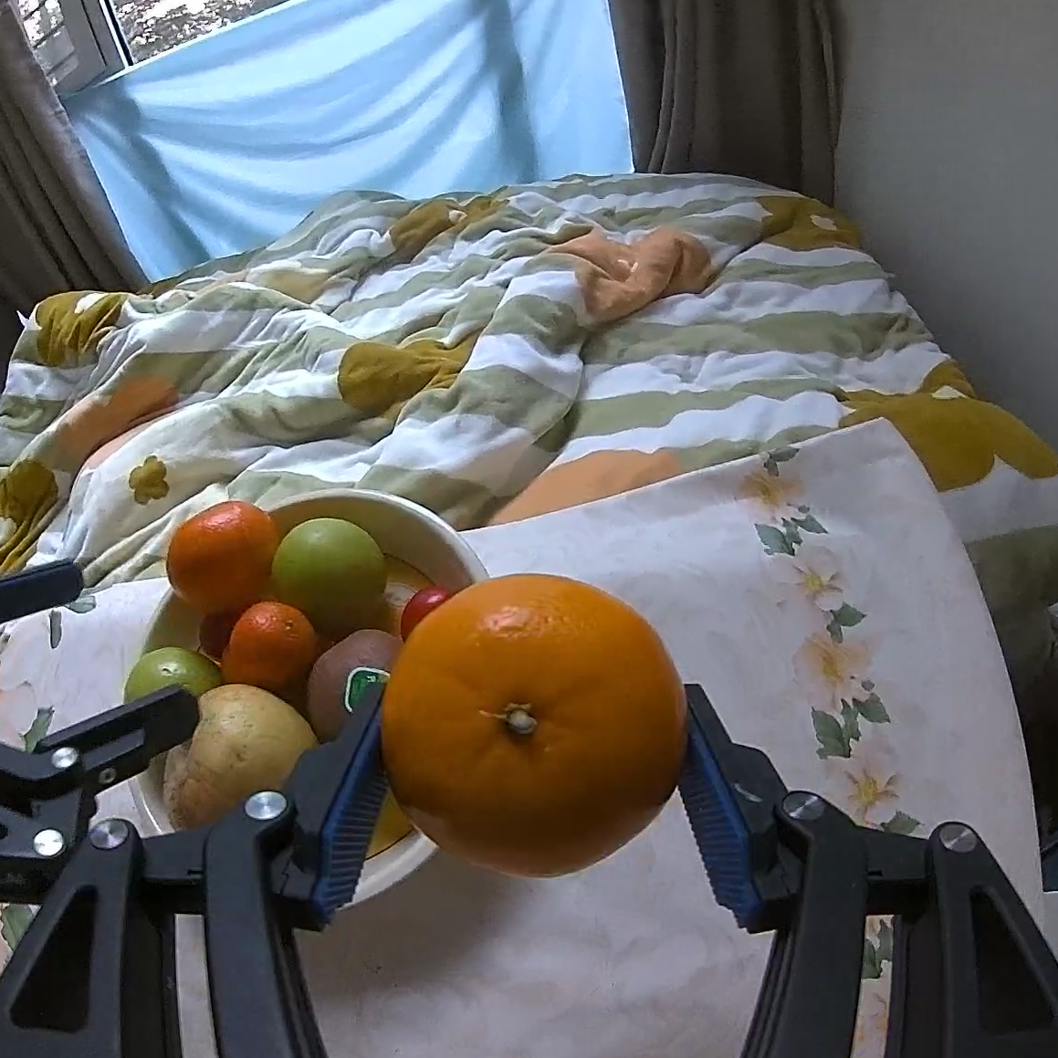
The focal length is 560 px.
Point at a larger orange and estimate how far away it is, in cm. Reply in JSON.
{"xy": [536, 703], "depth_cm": 8.2}
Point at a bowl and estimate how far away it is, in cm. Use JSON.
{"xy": [424, 550], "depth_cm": 25.6}
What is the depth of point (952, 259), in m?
0.606
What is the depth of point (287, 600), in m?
0.229
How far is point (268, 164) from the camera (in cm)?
101.7
